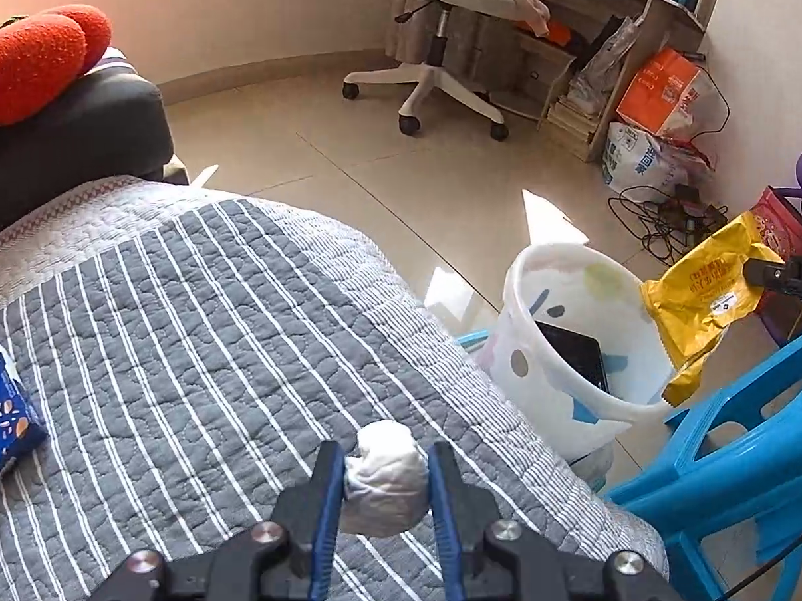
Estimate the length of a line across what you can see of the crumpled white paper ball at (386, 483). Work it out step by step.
Actual size ≈ 3.6 cm
Edges: (381, 538), (392, 420)
Size in pixels = √((392 - 381)² + (538 - 420)²) = 119 px
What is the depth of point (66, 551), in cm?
17.9
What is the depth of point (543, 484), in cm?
25.2
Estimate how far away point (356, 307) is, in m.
0.316
